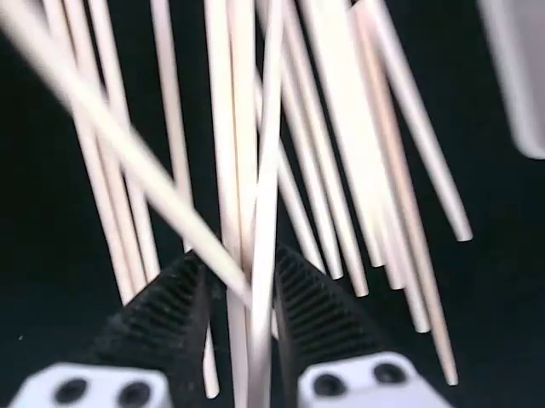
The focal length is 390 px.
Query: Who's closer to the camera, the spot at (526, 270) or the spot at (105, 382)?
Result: The spot at (105, 382).
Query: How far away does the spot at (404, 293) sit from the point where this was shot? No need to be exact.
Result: Approx. 19 centimetres.
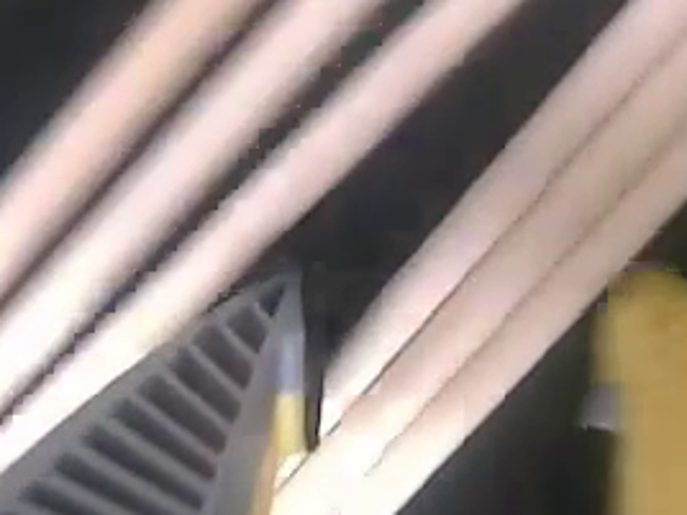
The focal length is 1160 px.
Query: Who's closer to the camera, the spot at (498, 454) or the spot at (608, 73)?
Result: The spot at (608, 73).
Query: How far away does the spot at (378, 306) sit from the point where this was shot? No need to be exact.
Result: Approx. 14 centimetres.
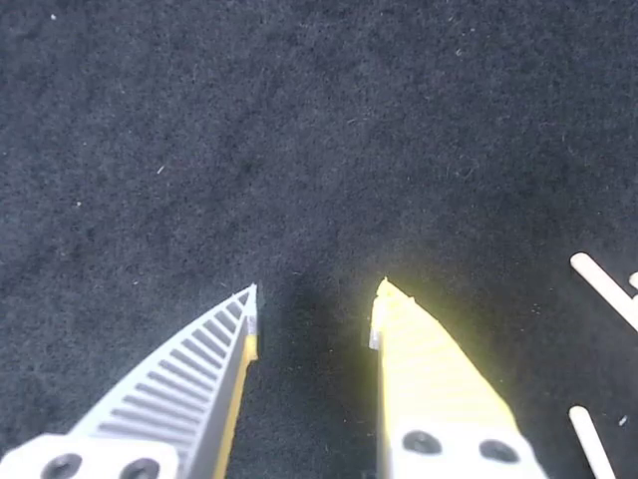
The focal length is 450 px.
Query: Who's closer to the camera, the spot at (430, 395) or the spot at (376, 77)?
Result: The spot at (430, 395).
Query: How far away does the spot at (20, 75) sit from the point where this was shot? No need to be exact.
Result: Approx. 14 centimetres.
